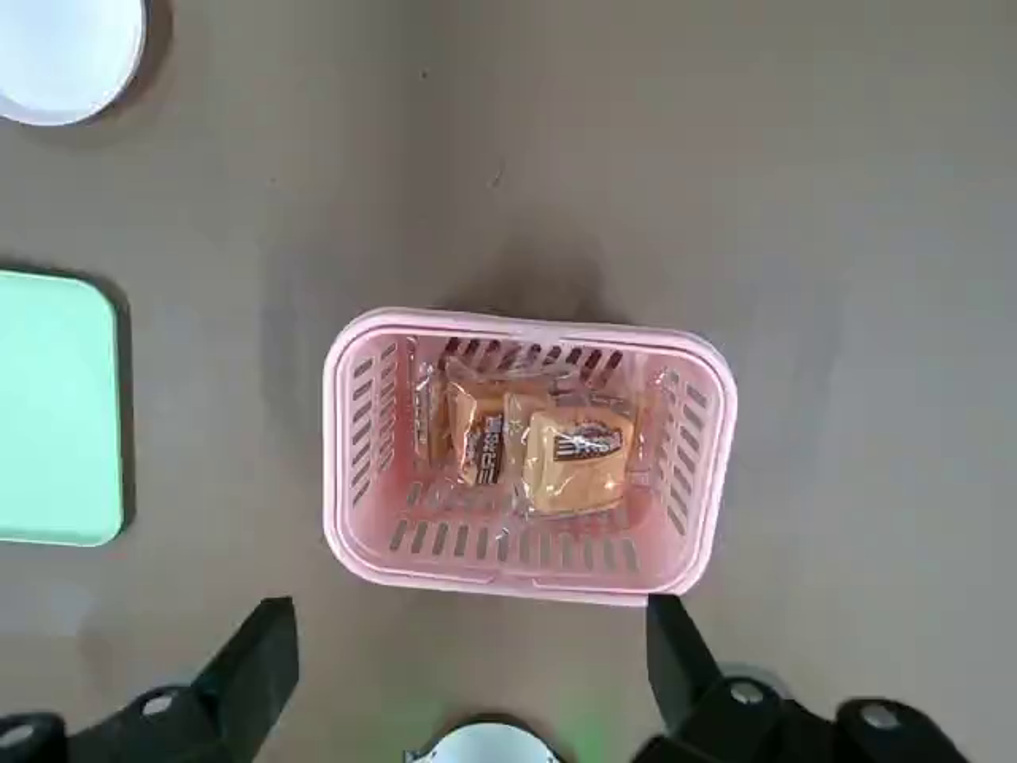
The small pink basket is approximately 27 centimetres in width.
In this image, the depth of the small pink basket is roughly 47 centimetres.
